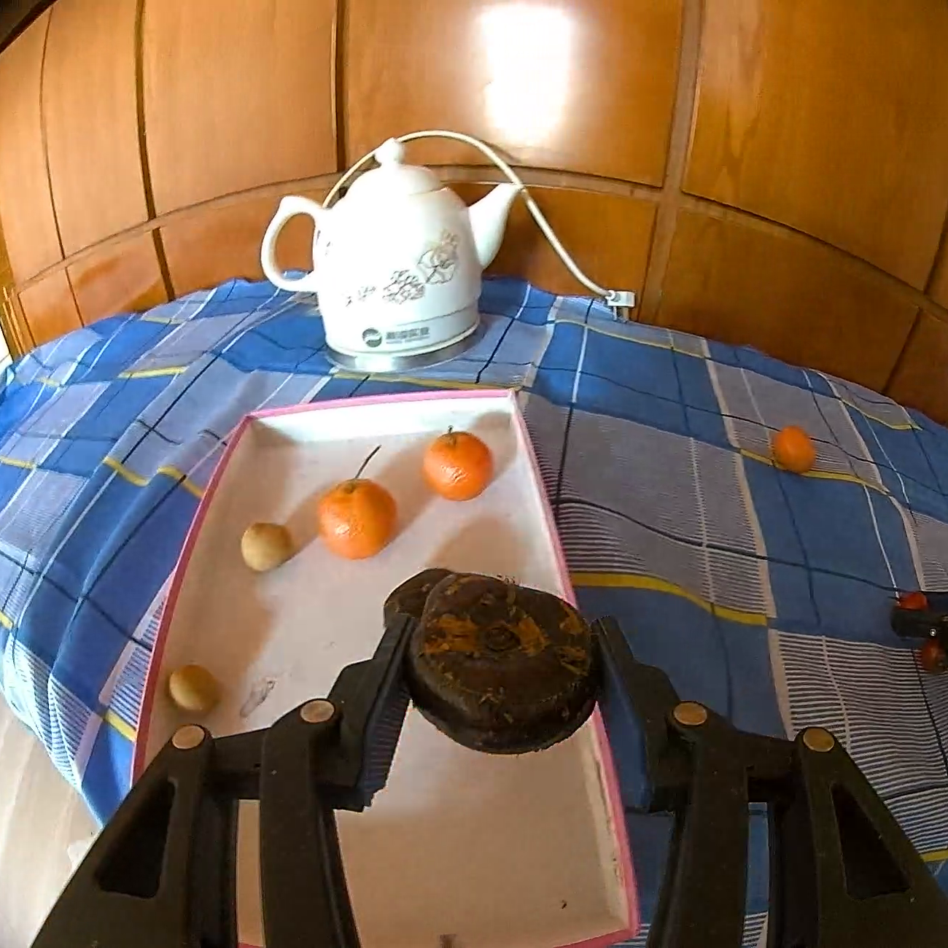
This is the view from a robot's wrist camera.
To pick up the round orange fruit at <459, 462>, how wide is it across in inches? Answer in JSON.

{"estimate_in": 1.5}

Work out how far the white kettle is from the camera's viewpoint. I need it in inches. Answer in JSON.

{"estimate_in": 11.7}

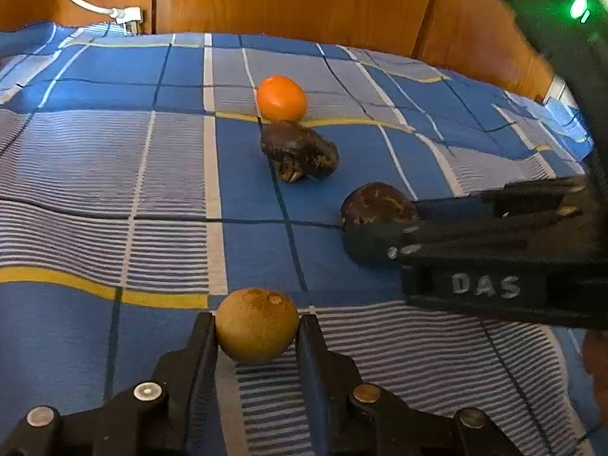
To pick up the brown fruit at <256, 322>, how wide is it across in inches? Answer in JSON.

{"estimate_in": 1.0}

Work out how far the cloth is from the camera's viewpoint. I need it in inches. Answer in JSON.

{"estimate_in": 6.9}

